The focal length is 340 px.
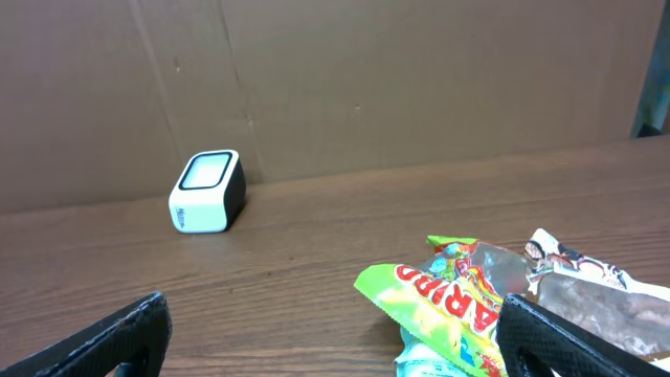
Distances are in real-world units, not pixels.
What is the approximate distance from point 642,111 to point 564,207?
317mm

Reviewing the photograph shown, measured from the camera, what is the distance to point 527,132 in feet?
1.953

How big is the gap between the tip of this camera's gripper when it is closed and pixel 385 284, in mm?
192

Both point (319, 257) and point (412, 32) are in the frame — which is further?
point (412, 32)

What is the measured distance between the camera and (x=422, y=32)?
0.532 meters

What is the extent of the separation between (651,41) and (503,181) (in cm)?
31.8

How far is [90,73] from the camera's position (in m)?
0.590

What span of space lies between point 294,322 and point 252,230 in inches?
7.78

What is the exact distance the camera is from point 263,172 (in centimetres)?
65.5

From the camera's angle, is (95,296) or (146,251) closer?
(95,296)

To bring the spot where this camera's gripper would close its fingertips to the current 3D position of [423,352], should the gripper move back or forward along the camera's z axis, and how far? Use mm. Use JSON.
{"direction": "forward", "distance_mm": 143}

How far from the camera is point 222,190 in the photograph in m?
0.499

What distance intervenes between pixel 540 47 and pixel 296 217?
1.540 ft

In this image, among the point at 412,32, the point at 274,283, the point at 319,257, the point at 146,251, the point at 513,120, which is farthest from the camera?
the point at 513,120

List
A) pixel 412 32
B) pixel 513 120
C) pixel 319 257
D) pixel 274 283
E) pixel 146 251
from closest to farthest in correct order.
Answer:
pixel 274 283
pixel 319 257
pixel 146 251
pixel 412 32
pixel 513 120

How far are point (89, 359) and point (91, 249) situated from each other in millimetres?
561

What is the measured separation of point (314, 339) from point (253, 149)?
40.9 cm

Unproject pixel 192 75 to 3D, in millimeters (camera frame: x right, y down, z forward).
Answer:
(-241, -191, 583)

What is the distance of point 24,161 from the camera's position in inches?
26.35

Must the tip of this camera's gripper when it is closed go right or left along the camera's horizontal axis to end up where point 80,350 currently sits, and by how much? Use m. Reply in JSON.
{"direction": "left", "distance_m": 0.047}

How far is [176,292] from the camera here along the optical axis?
39.9 cm

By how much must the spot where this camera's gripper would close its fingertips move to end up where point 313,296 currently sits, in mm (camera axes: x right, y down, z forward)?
(-19, 82, 267)

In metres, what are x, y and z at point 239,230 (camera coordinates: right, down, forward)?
(-0.138, 0.066, 0.506)

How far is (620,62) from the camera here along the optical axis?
21.21 inches

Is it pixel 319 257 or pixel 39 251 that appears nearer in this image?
pixel 319 257

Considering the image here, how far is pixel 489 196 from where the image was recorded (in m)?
0.493

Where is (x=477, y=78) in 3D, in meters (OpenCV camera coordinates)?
(0.241, -0.180, 0.559)
